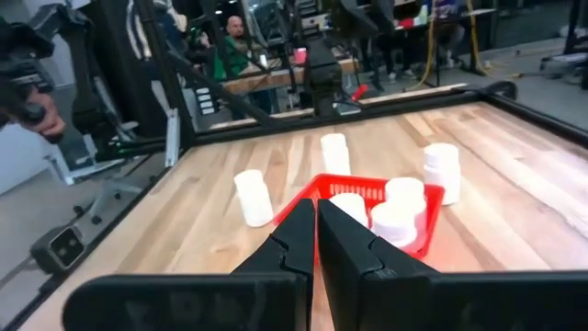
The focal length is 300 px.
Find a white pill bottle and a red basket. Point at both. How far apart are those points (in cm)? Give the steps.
White pill bottle: at (442, 175), depth ≈ 35.8 cm
Red basket: at (327, 185), depth ≈ 38.6 cm
Difference in the image plane ≈ 13.6 cm
Depth difference = 38.6 − 35.8 = 2.8 cm
Distance = √(difference in the image plane² + depth difference²) = √(13.6² + 2.8²) = 13.9 cm
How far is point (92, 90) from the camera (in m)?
0.760
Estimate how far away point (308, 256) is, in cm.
6.5
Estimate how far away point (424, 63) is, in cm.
466.4
